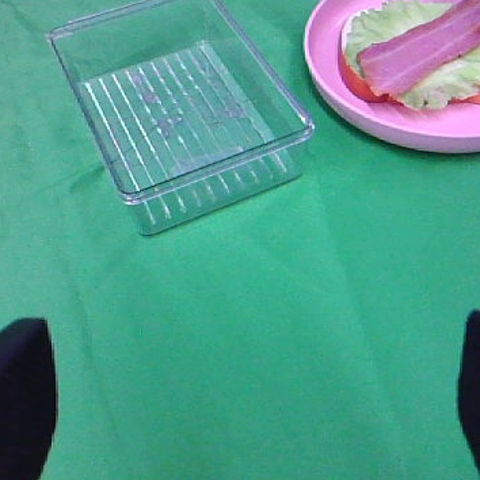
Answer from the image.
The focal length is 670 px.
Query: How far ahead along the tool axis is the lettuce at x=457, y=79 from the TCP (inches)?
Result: Approximately 15.1 in.
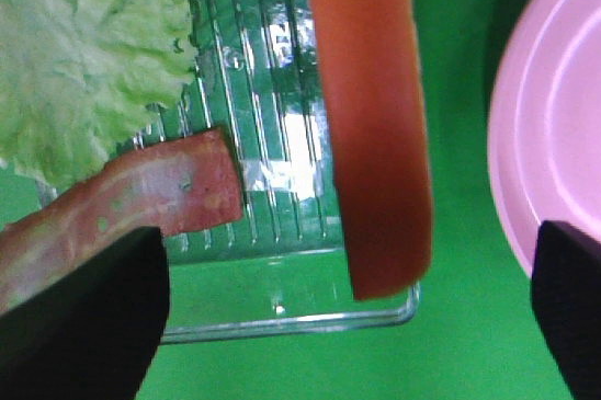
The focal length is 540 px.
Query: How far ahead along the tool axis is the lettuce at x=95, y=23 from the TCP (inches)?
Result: Approximately 4.5 in.
